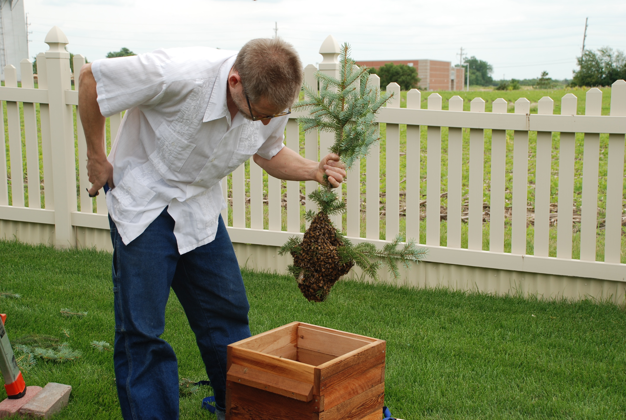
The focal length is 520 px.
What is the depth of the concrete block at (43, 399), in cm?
243.0
